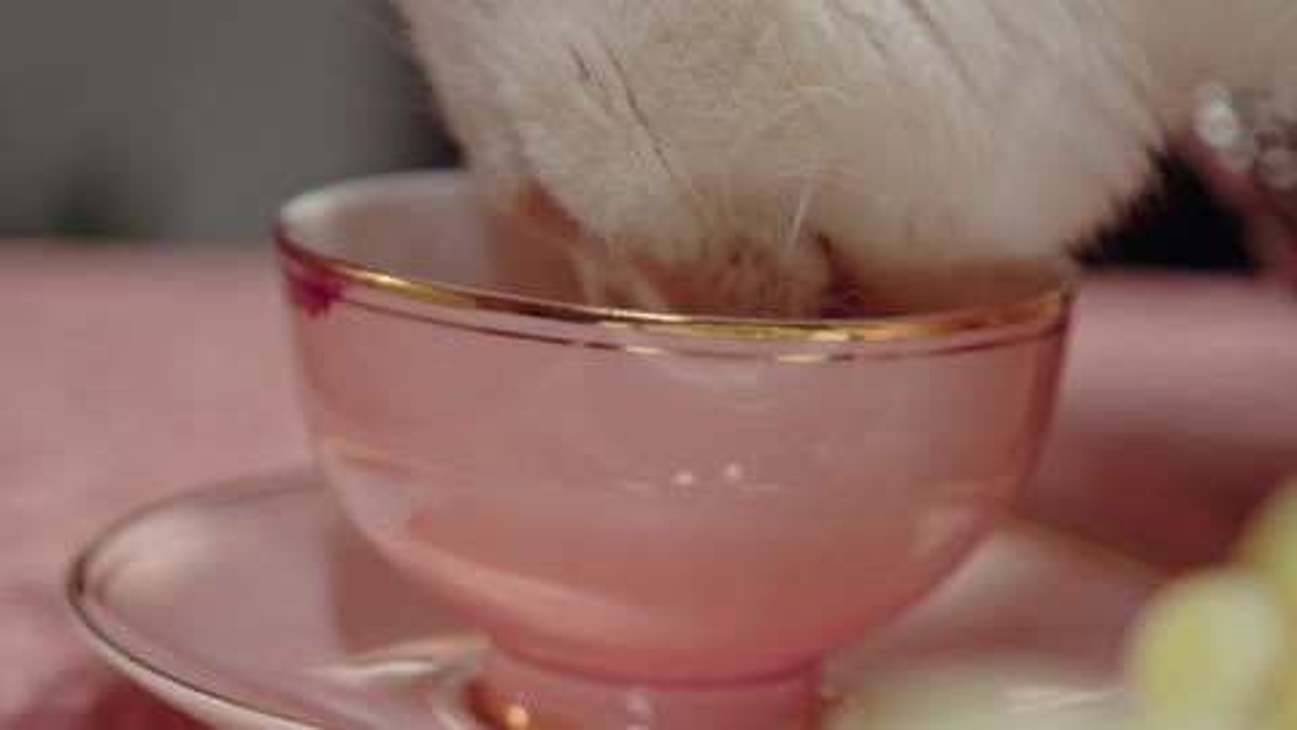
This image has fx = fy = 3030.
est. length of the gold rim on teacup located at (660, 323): 10.6 centimetres
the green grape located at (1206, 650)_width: 1.5 centimetres
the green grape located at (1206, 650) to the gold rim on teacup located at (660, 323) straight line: 13.5 centimetres
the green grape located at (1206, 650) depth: 26.4 centimetres
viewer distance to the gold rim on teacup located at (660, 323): 38.7 centimetres
